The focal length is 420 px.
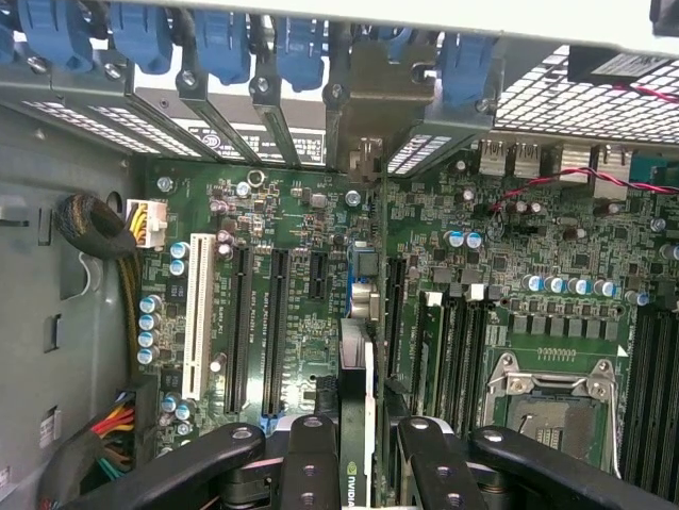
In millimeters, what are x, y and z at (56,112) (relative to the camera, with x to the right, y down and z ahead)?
(-93, -47, 136)

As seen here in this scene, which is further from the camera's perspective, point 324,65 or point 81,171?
point 81,171

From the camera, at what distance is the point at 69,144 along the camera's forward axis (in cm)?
16.6

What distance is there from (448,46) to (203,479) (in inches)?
4.46

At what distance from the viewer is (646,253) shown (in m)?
0.232

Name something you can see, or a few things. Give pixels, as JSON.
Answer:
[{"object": "gpu", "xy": [359, 366]}]

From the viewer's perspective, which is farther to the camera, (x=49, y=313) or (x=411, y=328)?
(x=411, y=328)

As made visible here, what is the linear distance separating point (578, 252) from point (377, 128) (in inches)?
6.25

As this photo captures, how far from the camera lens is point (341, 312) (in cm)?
22.8

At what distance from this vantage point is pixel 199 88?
0.376 ft

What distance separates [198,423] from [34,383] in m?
0.089

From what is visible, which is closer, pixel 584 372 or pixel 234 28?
pixel 234 28

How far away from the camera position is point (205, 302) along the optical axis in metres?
0.216

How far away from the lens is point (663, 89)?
11.8 cm

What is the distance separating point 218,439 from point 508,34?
0.334 feet

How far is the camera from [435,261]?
0.747 feet

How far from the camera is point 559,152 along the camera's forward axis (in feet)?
0.663

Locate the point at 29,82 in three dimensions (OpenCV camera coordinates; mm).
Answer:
(-84, -47, 113)
